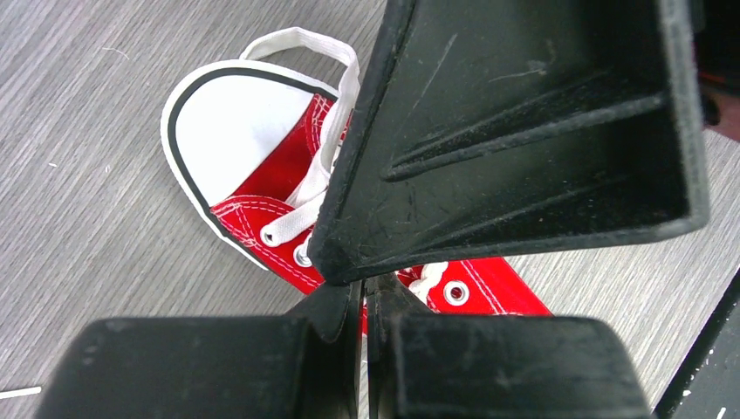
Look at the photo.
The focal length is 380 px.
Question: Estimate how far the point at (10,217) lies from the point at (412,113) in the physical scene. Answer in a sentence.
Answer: The 3D distance between the point at (412,113) and the point at (10,217) comes to 8.5 in.

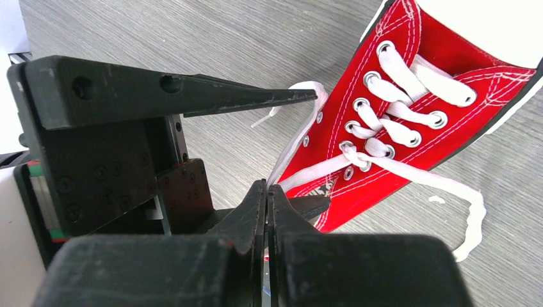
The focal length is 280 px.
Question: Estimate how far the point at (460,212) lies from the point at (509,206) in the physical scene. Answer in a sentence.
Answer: The 3D distance between the point at (509,206) and the point at (460,212) comes to 1.1 in.

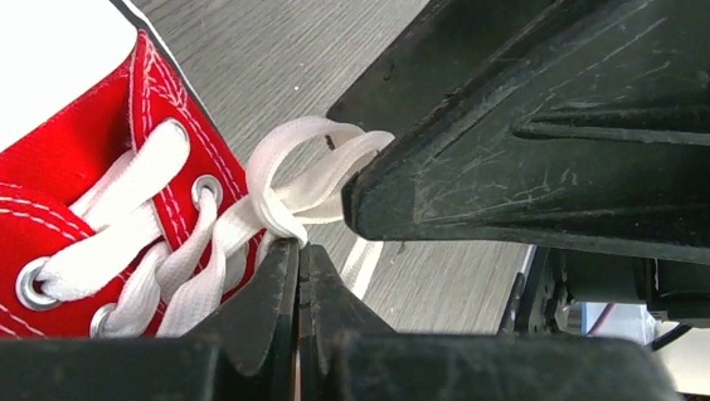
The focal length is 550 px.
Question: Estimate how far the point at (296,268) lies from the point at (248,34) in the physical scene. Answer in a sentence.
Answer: The 3D distance between the point at (248,34) and the point at (296,268) comes to 4.7 in.

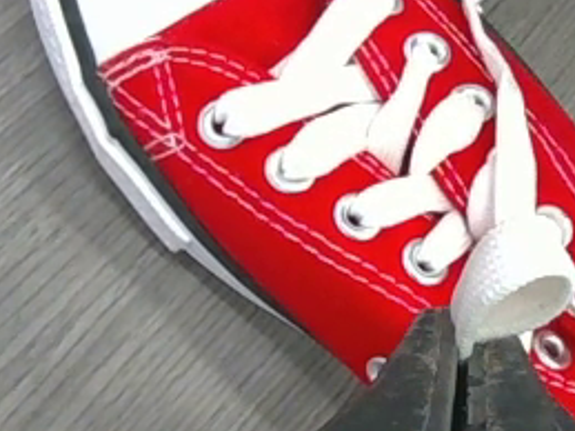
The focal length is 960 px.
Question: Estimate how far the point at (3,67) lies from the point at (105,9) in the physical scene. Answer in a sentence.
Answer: The 3D distance between the point at (105,9) and the point at (3,67) comes to 2.0 in.

